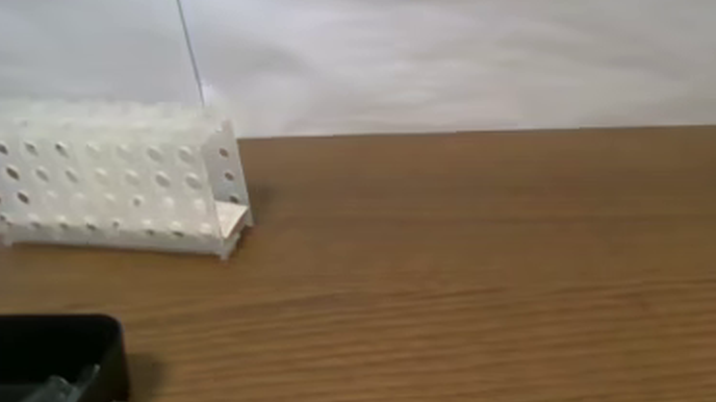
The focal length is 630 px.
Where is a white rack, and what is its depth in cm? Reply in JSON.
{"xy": [99, 174], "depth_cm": 43.4}
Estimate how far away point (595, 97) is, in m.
0.620
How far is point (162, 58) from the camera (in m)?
0.583
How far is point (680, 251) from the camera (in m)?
0.447
